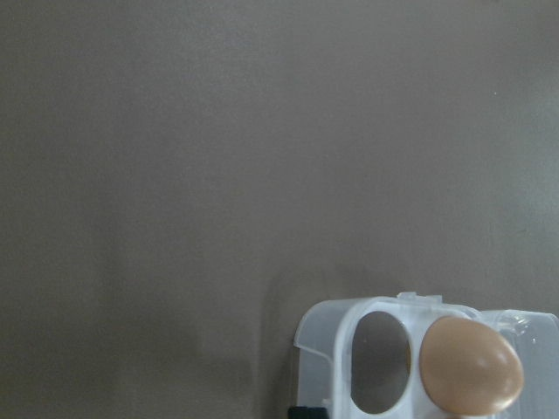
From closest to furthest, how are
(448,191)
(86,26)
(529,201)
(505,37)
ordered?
(86,26) < (448,191) < (529,201) < (505,37)

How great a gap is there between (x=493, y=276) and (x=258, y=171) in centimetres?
19.6

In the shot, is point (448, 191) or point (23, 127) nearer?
point (23, 127)

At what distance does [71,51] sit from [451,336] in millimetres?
193

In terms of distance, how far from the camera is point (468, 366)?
0.547 feet

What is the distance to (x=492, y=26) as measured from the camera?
344 mm

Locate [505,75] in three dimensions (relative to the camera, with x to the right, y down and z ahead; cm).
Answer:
(19.1, -11.6, 34.3)

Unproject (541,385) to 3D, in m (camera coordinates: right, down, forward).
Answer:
(0.172, 0.115, 0.266)

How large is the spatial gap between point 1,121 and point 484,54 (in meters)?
0.337

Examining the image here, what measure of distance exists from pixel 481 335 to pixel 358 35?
181 mm

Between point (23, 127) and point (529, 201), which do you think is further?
point (529, 201)

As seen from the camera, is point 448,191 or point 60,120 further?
point 448,191

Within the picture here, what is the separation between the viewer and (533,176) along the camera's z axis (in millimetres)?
341

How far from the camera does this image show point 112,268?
0.150 meters

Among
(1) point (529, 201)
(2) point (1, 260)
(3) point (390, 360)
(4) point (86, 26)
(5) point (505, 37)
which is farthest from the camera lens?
(5) point (505, 37)

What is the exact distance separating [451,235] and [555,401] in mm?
127

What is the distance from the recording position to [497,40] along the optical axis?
345mm

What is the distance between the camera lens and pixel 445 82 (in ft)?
0.954

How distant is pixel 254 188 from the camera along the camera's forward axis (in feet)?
0.620

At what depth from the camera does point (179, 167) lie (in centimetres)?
17.1

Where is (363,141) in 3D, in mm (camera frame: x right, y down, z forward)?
(48, -40, 234)

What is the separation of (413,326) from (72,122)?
0.538ft

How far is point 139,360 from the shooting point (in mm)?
149
